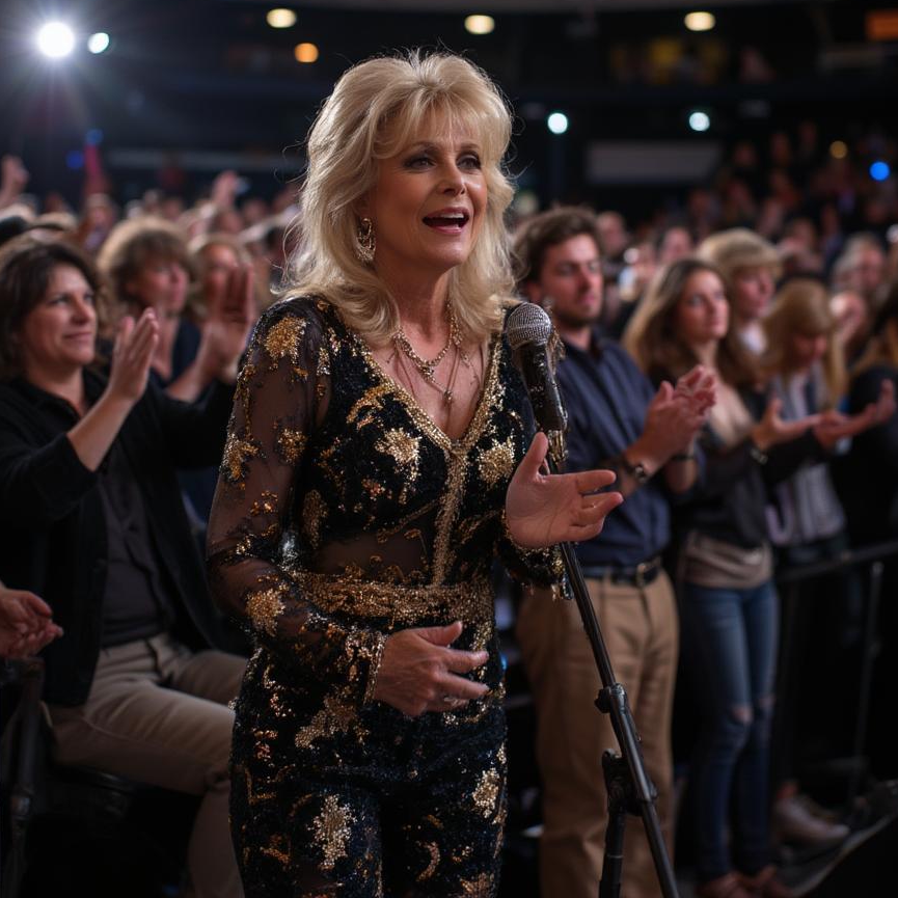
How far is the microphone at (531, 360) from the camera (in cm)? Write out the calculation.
Edge pixels: (527, 302), (545, 433)
Real size across the line of sight ~ 16.2 cm
Size in the image = sqrt((545 - 527)**2 + (433 - 302)**2) = 132 px
Focal length ~ 1290 px
Depth = focal length * real size / size in the image = 1290 * 16.2 / 132 = 158.3 cm
